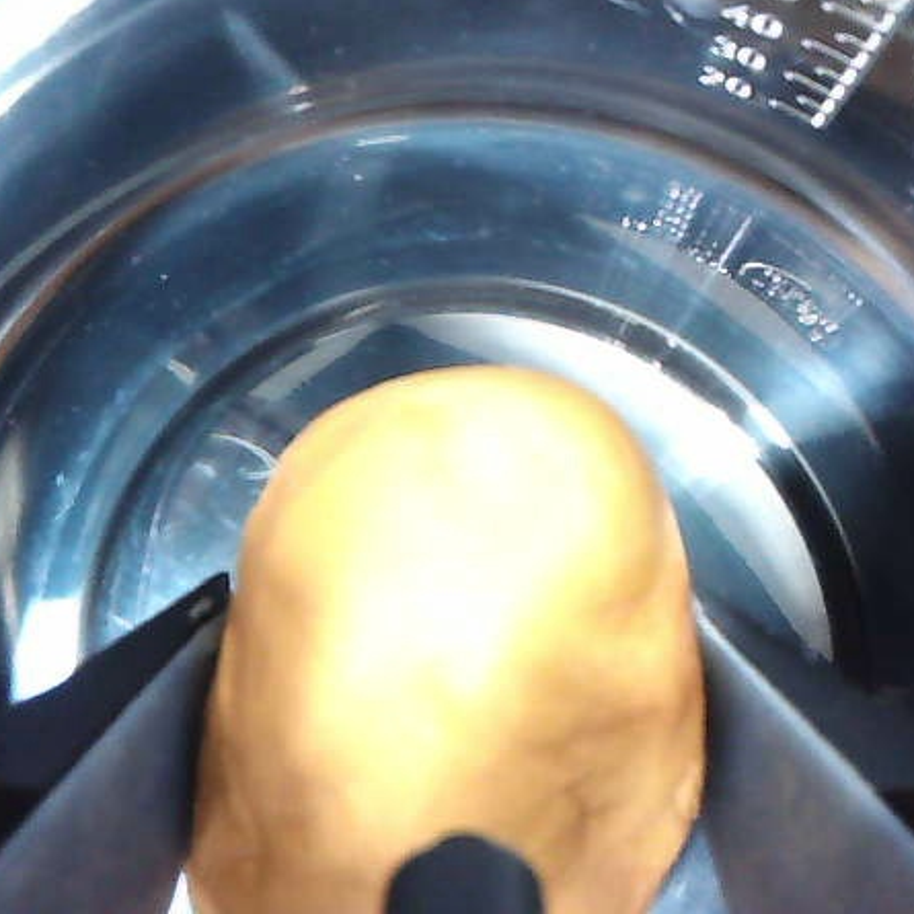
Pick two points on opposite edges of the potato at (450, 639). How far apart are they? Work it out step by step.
Actual size ≈ 5.3 cm
Edge pixels: (220, 639), (697, 639)
Apparent size = 697 - 220 = 477 px
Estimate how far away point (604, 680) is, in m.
0.091
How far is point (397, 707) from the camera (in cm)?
8.2
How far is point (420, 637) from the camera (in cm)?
8.4
